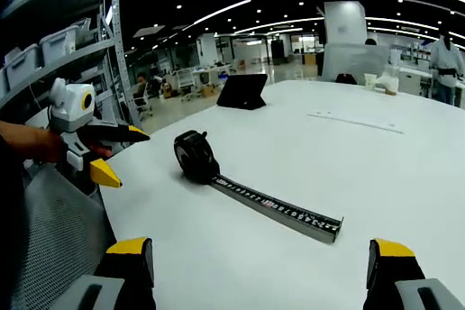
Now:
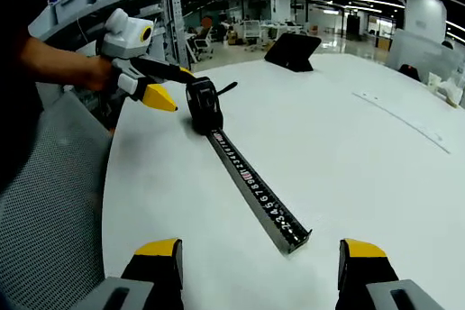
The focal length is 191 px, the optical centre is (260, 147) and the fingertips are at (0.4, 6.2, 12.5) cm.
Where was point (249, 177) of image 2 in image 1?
[271, 204]
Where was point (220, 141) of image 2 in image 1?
[226, 185]
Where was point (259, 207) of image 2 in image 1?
[293, 222]
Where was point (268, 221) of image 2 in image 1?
[307, 227]
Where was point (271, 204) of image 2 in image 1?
[302, 215]
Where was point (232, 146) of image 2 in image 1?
[241, 185]
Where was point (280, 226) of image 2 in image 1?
[319, 226]
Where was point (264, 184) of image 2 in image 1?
[287, 204]
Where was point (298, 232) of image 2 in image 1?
[333, 224]
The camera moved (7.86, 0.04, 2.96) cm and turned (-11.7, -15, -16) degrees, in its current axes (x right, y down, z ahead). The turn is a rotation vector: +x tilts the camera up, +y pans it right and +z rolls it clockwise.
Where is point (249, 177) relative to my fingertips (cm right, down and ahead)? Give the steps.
Same point in image 1: (271, 204)
Lens distortion: small
With the camera's turn undone = (271, 204) rotated by (11.7, 15, 16) degrees = (310, 173)
Parallax in x = 310 - 249 = 61 px
Pixels from centre = 310 - 260 = 50 px
Depth = (focal length * move right - pixels from centre * move ahead) / parallax = (191 * 7.86 - 50 * 2.96) / 61 = (1501.26 - 148) / 61 = 1353.26 / 61 = 22.2 cm
Right of the camera = (x - centre x) * depth / focal length = (249 - 260) * 22.2 / 191 = -1.3 cm
Down from the camera = (y - centre y) * depth / focal length = (177 - 147) * 22.2 / 191 = 3.5 cm
Offset = (right, down, depth) - fingertips = (-1.3, 3.5, 22.2) - (0.4, 6.2, 12.5) = (-1.7, -2.7, 9.7) cm
Is that point where the fingertips would close? no
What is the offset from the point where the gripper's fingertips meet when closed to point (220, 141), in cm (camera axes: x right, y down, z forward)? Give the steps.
Same point in image 1: (226, 185)
Lens distortion: small
With the camera's turn undone = (226, 185) rotated by (11.7, 15, 16) degrees = (273, 142)
Parallax in x = 273 - 220 = 53 px
Pixels from centre = 273 - 260 = 13 px
Depth = (focal length * move right - pixels from centre * move ahead) / parallax = (191 * 7.86 - 13 * 2.96) / 53 = (1501.26 - 38.48) / 53 = 1462.78 / 53 = 27.6 cm
Right of the camera = (x - centre x) * depth / focal length = (220 - 260) * 27.6 / 191 = -5.8 cm
Down from the camera = (y - centre y) * depth / focal length = (141 - 147) * 27.6 / 191 = -0.9 cm
Offset = (right, down, depth) - fingertips = (-5.8, -0.9, 27.6) - (0.4, 6.2, 12.5) = (-6.2, -7.1, 15.1) cm
Is that point where the fingertips would close? no
